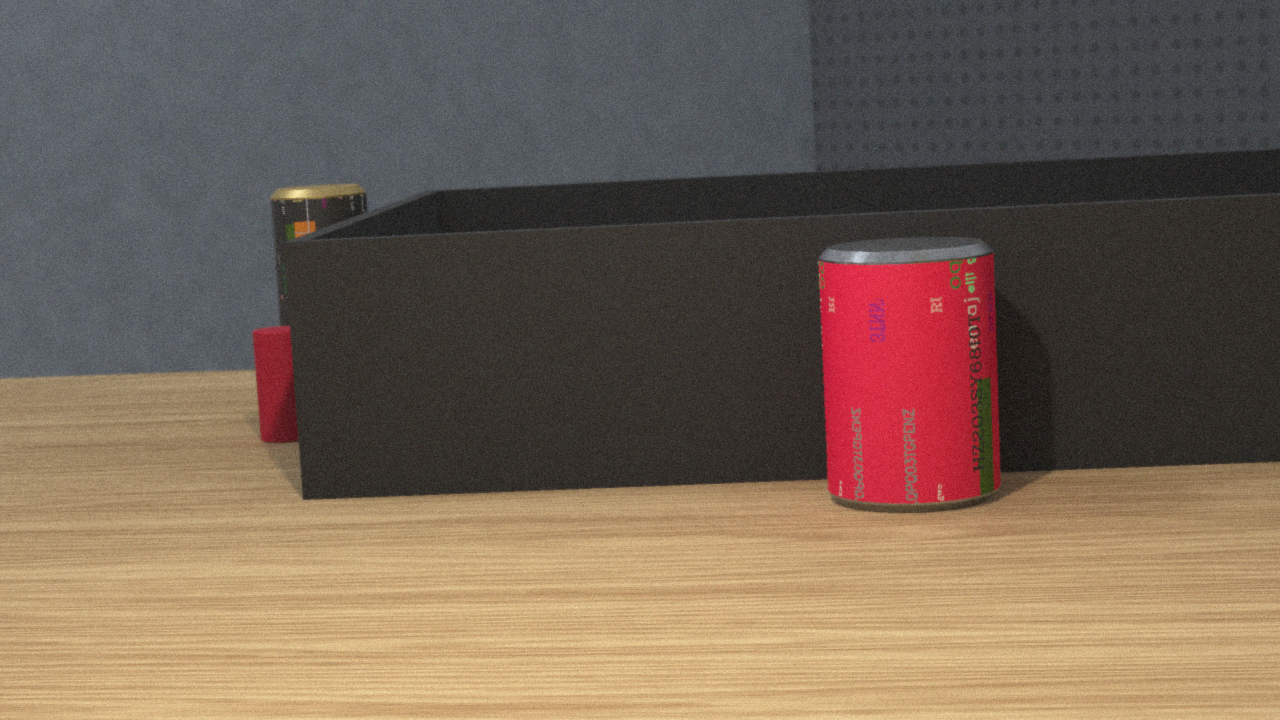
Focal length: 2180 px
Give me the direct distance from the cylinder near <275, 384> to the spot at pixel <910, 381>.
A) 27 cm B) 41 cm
B
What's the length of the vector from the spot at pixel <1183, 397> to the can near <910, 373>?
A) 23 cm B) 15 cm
B
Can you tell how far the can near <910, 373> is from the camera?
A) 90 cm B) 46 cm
A
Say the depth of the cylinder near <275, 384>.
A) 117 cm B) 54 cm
A
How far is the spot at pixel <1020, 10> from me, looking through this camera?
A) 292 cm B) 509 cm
B
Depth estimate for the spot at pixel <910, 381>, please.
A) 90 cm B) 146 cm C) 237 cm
A
